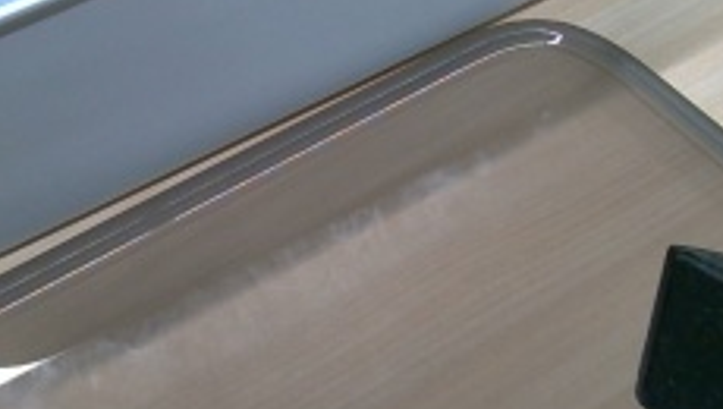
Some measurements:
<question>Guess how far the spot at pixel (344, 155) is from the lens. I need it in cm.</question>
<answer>20.8</answer>
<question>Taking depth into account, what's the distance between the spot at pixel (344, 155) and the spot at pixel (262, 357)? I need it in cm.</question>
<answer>6.8</answer>
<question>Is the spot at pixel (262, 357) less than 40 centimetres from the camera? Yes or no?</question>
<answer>Yes.</answer>
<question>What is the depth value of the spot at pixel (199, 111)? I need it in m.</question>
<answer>0.179</answer>
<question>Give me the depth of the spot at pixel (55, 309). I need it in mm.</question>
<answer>172</answer>
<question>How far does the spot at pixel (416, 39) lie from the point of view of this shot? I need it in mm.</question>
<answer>221</answer>
